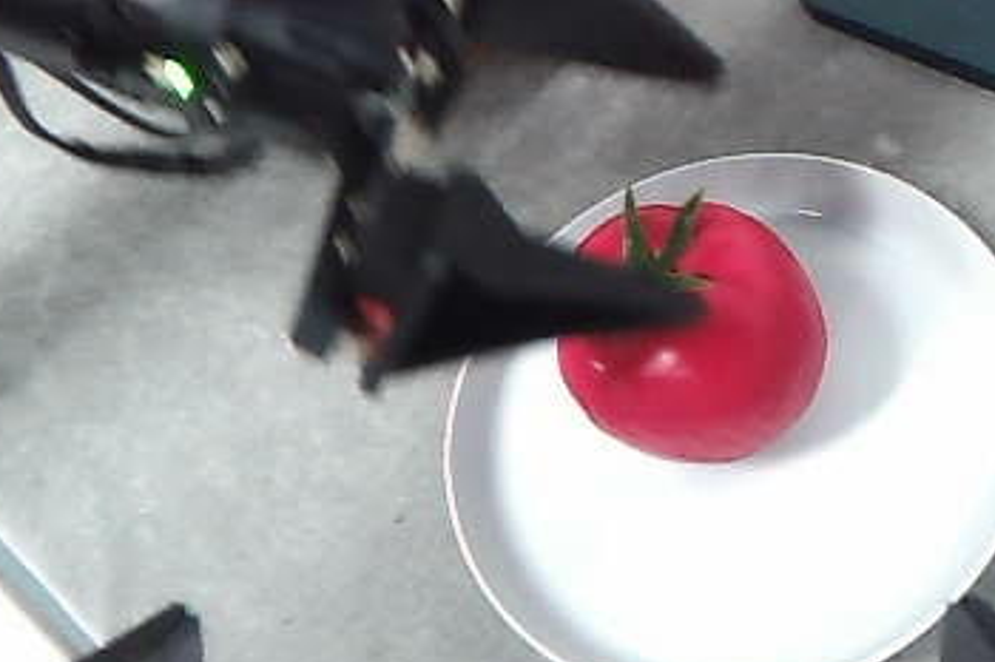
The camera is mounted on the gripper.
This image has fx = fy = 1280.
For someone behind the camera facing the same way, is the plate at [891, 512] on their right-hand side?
yes

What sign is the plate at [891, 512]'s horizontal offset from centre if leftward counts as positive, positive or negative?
negative

